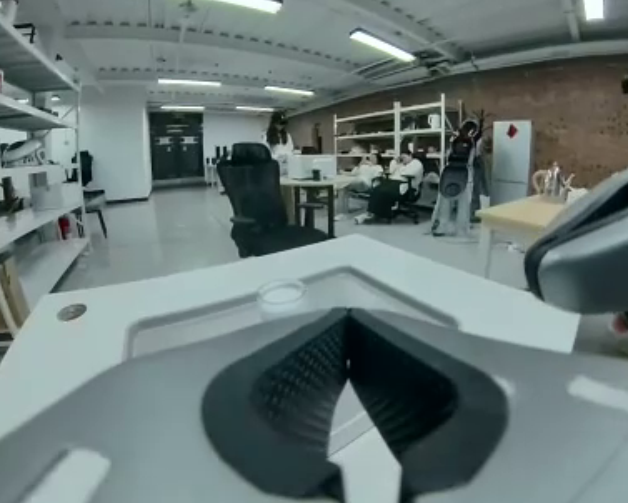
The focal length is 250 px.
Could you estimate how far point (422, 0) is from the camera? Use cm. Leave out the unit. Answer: 130.5
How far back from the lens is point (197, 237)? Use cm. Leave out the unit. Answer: 260.3
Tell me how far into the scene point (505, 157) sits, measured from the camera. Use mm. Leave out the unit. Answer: 1913
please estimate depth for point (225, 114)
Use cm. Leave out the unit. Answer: 418.8
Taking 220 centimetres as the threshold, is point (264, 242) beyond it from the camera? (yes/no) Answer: no
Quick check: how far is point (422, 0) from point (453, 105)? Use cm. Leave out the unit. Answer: 154.0
